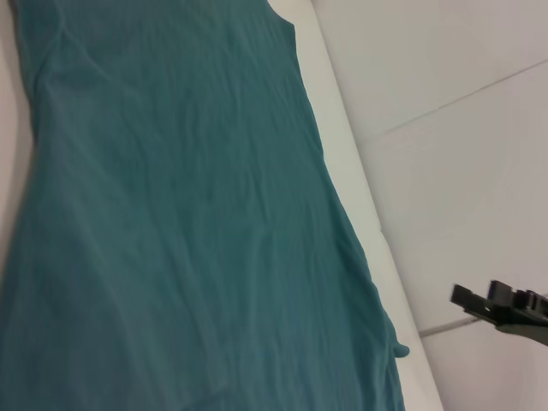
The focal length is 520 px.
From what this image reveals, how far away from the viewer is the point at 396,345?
619 mm

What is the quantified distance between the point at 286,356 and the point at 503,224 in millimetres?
606

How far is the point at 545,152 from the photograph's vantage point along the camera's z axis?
866 mm

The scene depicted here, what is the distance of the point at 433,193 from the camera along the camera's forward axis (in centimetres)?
93.7

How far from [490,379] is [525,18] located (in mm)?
625

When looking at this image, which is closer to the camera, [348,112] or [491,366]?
[491,366]

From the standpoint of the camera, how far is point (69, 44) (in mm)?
271

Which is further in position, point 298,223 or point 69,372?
point 298,223

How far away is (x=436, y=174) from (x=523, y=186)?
0.470 ft

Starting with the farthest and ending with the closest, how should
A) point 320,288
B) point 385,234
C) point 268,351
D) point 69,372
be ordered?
1. point 385,234
2. point 320,288
3. point 268,351
4. point 69,372

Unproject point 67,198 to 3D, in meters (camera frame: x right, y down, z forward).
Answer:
(-0.089, -0.005, 0.233)

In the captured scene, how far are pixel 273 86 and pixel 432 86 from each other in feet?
1.554

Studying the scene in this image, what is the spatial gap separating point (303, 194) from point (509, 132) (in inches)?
19.85

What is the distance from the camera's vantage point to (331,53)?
3.687ft

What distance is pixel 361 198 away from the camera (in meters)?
0.887

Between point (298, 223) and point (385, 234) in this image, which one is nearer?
point (298, 223)

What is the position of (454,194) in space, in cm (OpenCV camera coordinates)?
(32.5, -2.5, 91.9)

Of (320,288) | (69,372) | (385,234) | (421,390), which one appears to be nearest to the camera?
(69,372)

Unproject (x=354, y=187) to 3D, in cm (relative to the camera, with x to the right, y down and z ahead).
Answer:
(14.2, -3.5, 86.2)

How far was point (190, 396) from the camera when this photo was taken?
0.889 ft

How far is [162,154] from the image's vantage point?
1.113 feet

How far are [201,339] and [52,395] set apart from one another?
0.385 ft

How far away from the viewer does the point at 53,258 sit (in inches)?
8.48
